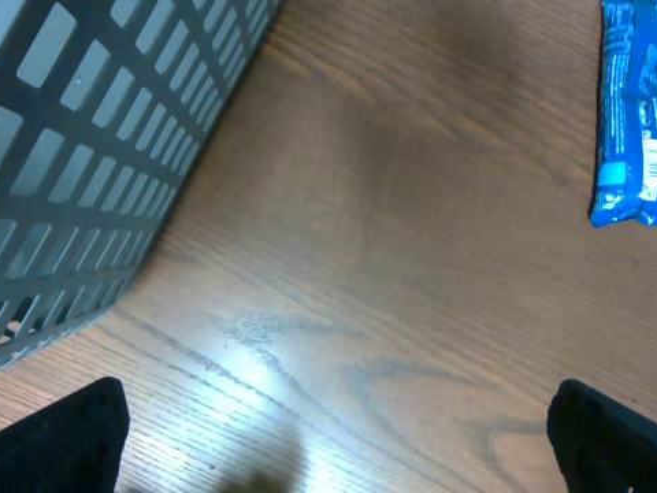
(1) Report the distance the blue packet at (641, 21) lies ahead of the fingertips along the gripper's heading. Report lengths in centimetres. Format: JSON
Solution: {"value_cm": 33.2}
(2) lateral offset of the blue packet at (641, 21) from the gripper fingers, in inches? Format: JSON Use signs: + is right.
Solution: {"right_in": 9.8}
